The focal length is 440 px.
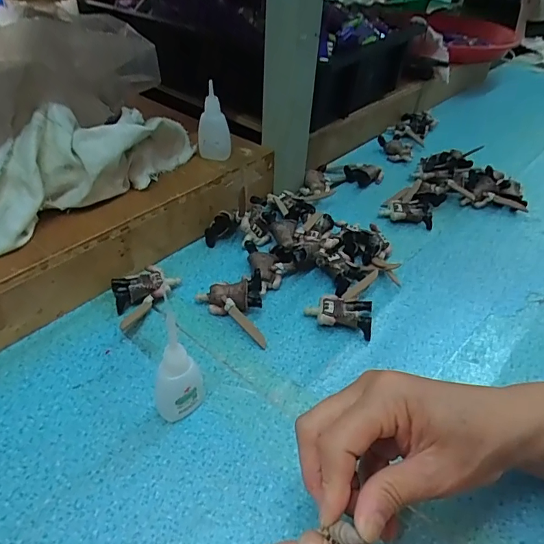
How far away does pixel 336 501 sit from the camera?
0.708ft

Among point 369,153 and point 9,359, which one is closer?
point 9,359

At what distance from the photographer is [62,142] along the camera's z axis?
0.38 m

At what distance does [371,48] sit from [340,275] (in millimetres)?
322

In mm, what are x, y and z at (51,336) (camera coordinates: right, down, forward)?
(-183, 53, 369)

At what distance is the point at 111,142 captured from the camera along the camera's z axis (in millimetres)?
378

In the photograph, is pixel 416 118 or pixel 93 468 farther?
pixel 416 118

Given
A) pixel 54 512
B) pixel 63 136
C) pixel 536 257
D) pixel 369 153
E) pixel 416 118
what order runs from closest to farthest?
pixel 54 512, pixel 63 136, pixel 536 257, pixel 369 153, pixel 416 118

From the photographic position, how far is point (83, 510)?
272mm

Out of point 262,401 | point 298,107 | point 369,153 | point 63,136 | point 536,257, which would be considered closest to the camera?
point 262,401

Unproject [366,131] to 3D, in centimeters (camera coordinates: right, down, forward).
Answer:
(14.9, -22.2, 70.3)

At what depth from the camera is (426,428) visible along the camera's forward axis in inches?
8.66

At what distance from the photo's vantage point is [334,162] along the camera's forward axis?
0.64 m

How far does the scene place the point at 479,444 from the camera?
0.716 ft

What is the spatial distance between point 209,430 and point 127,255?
0.19 meters

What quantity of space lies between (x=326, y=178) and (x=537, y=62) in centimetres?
93.7

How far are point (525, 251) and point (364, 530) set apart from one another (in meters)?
0.40

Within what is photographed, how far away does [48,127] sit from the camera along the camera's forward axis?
0.38 meters

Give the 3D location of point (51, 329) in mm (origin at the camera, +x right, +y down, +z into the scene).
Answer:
(-185, 49, 374)

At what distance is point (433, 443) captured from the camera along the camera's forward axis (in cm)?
22.0

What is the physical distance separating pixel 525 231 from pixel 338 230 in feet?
0.78

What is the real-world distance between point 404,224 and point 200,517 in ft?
1.24

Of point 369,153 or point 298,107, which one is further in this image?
point 369,153
